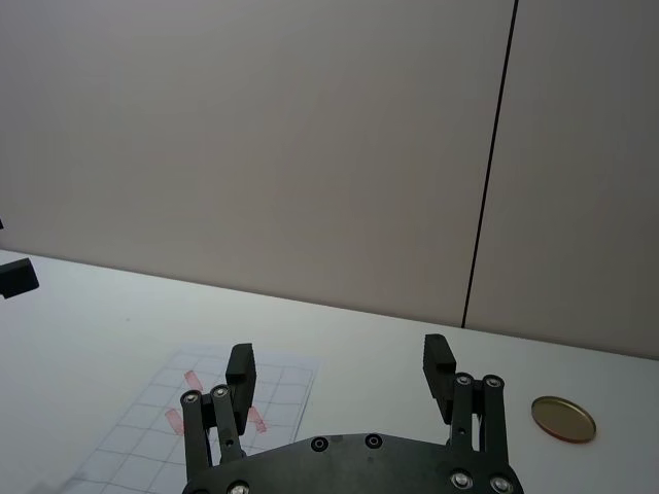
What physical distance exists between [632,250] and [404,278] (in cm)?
29.7

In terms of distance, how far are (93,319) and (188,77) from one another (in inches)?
15.47

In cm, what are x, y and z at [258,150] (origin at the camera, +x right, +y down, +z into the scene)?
(-10.6, -14.6, 61.4)

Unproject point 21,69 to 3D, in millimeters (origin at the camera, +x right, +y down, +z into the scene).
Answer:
(-515, -298, 672)

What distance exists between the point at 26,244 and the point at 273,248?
1.789 feet

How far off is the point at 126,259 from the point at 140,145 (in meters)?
0.22

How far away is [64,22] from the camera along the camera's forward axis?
0.62 metres

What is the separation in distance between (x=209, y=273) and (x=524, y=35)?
0.59 metres

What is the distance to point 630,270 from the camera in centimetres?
52.4

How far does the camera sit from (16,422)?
17.47 inches

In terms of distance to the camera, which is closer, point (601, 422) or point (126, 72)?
point (601, 422)

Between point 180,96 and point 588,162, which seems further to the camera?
point 180,96

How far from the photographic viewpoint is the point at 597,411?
0.47m

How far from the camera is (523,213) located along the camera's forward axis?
21.17 inches

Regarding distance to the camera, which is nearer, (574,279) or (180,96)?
(574,279)

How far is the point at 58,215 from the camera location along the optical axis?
76.4 cm

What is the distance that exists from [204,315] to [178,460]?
25.6cm

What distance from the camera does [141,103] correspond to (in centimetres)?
63.6

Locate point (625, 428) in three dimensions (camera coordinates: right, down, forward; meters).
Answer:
(0.328, 0.201, 0.445)

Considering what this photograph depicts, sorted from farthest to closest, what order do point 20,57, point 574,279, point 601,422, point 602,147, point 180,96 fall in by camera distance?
point 20,57, point 180,96, point 574,279, point 602,147, point 601,422

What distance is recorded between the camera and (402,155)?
0.56 metres

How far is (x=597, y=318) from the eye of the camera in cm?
55.9

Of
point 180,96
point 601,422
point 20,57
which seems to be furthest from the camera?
point 20,57
